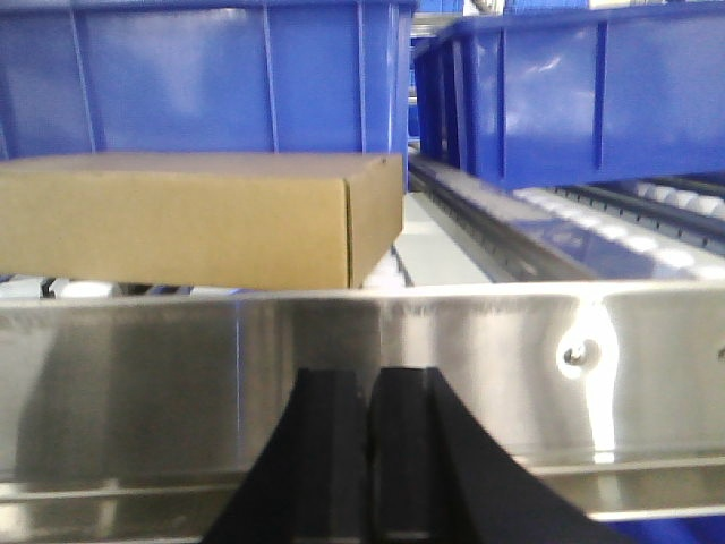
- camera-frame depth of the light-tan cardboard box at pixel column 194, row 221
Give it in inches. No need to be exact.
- 11 in.
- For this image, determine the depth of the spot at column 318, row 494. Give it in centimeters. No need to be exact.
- 7 cm.
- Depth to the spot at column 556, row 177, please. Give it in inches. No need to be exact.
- 23 in.
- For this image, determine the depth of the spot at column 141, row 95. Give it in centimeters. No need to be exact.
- 44 cm.
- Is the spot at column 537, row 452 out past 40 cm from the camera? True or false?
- False.
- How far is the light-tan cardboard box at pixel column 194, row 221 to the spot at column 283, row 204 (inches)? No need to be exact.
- 2 in.
